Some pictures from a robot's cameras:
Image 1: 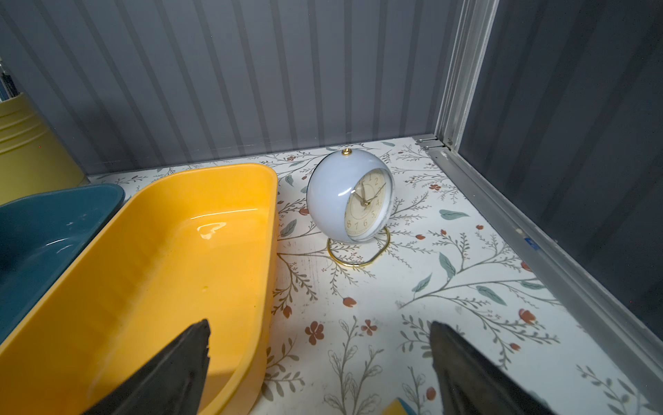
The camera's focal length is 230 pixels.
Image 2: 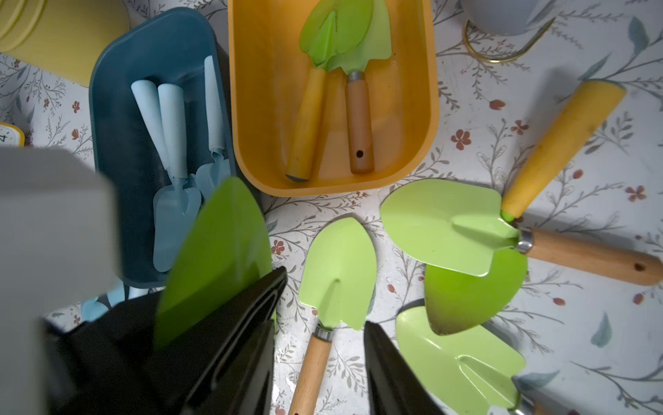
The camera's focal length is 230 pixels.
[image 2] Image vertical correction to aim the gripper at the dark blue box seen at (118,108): up
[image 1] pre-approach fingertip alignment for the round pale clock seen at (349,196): 2.3 cm right and 0.2 cm up
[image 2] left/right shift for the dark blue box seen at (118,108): 24.2 cm left
